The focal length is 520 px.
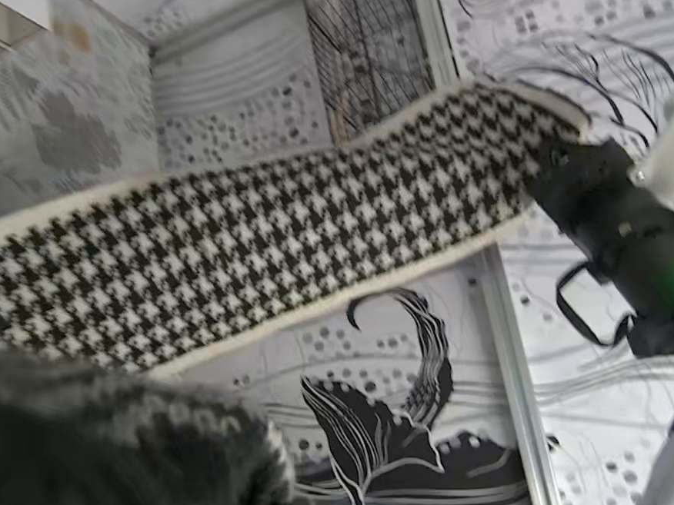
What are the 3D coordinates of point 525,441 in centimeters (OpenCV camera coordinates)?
(23.0, 22.1, 70.6)

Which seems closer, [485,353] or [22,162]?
[22,162]

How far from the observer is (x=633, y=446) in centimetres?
68.6

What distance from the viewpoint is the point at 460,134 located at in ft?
1.44

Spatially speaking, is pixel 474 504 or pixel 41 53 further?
pixel 474 504

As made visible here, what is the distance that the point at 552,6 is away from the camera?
0.73 metres

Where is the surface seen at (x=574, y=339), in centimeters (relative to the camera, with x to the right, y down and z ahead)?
(28.8, 9.9, 70.2)

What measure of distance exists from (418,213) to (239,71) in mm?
576

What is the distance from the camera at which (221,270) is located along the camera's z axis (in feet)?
1.21

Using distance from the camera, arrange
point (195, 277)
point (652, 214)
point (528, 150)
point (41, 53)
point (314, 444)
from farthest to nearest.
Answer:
point (314, 444), point (41, 53), point (528, 150), point (652, 214), point (195, 277)

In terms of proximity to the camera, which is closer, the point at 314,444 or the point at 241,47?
the point at 314,444

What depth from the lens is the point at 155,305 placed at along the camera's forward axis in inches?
13.81

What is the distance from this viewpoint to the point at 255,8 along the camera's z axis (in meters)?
0.81

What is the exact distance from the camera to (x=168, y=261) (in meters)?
0.35

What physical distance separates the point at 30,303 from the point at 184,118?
2.103ft

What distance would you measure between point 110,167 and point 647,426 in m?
0.74

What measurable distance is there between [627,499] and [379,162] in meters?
0.54

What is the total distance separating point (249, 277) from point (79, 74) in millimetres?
464

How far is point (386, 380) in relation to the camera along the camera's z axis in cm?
75.7

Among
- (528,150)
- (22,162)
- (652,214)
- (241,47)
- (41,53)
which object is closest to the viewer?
(652,214)

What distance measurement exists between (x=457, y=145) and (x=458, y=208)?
0.160 ft

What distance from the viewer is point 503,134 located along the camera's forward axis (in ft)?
1.45

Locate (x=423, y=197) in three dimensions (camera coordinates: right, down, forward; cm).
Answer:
(6.4, -4.1, 41.6)
